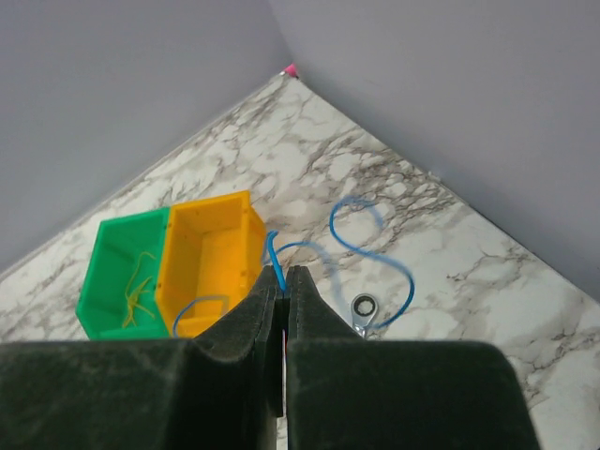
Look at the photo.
How far is the spot at pixel x=496, y=180 from where the picture was taken? Roughly is fine. Tell me briefly.
Its depth is about 17 inches.

Which has more distance from the camera: the spot at pixel x=339, y=298 or the spot at pixel x=575, y=147? Tell me briefly.
The spot at pixel x=339, y=298, I'd say.

Note to self: check how much farther the spot at pixel x=211, y=285 is from the camera than the spot at pixel x=218, y=345. Roughly is fine. Tell me briefly.
It's 18 inches farther away.

Determine whether the spot at pixel x=387, y=327 is positioned at a distance of less than 12 inches from the camera.
no

Measure the straight-line distance from the spot at pixel x=496, y=180 to the spot at pixel x=211, y=285. Roughly is fine. Tell me briefly.
It's about 16 inches.

I'd like the distance from the camera to the spot at pixel x=542, y=393. Roughly is fine. Tell me briefly.
The spot at pixel x=542, y=393 sits about 14 inches away.

How far from the spot at pixel x=218, y=345 is the spot at pixel x=339, y=298? Roughly is fine. Tell me briefly.
They're about 16 inches apart.

